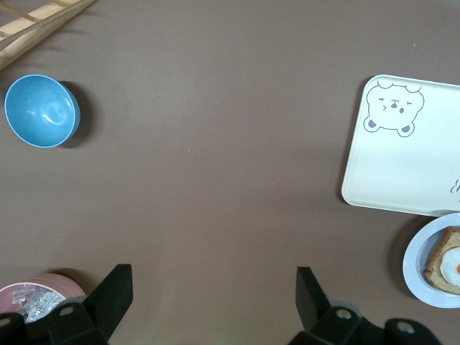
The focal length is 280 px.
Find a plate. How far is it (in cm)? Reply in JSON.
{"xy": [403, 164], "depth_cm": 57.3}
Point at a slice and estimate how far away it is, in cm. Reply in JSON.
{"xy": [441, 272], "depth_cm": 56.7}
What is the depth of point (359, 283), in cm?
63.1
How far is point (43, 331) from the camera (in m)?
0.100
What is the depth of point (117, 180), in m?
0.596
